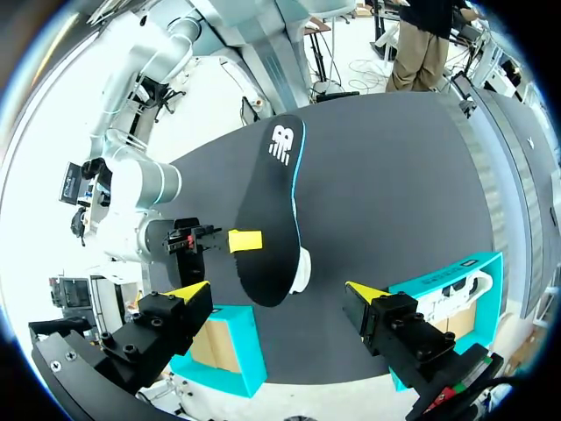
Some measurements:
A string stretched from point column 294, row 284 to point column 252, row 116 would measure 1.079m.
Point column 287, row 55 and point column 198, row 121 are 1.706m apart.
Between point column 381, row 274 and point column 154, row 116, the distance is 3.776m.
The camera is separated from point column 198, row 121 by 1.906m.
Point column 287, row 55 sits 0.606m from the camera.
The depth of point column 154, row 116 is 2.439m.
